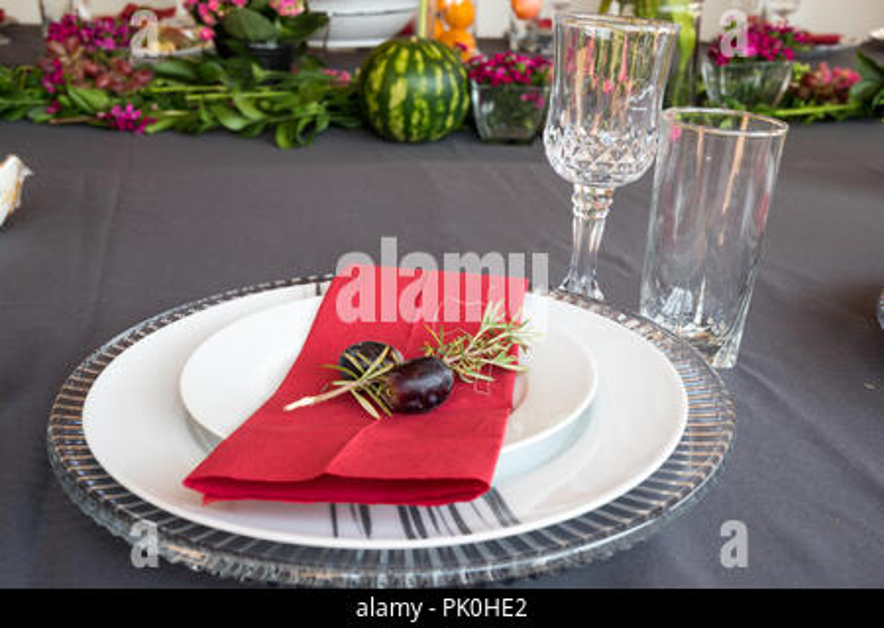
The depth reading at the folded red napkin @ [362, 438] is 58.8 cm.
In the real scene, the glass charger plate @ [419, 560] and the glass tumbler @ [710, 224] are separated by 33.0 cm, point to point.
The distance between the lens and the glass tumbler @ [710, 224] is 76.5 cm.
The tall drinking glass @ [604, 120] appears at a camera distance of 82.9 cm.
